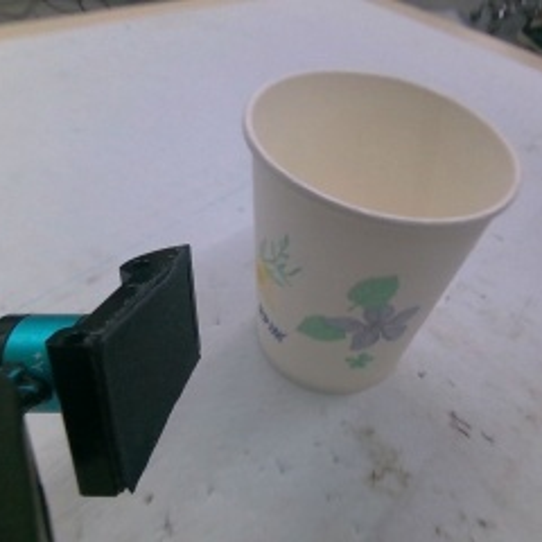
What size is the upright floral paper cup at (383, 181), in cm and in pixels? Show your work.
True size ~ 8.8 cm
Edges: (376, 75), (396, 363)
Apparent size = sqrt((396 - 376)**2 + (363 - 75)**2) = 289 px
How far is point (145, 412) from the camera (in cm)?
7.6
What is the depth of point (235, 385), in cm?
15.7
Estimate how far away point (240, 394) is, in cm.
15.5
